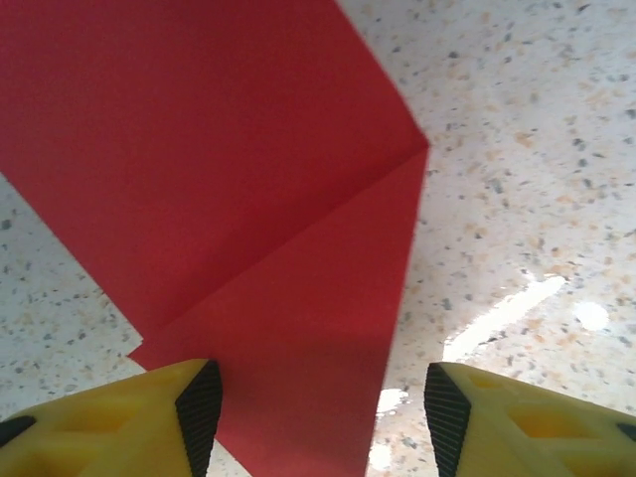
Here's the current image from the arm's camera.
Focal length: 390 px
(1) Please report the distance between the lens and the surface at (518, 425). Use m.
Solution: Estimated at 0.067 metres.
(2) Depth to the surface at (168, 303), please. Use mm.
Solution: That's 128 millimetres.
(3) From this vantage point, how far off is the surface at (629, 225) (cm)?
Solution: Roughly 12.2 centimetres.
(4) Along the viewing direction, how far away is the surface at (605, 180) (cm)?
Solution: Looks like 12.2 centimetres.
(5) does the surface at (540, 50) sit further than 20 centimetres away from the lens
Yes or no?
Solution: No.
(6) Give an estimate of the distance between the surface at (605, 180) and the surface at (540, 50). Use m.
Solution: Just about 0.046 metres.
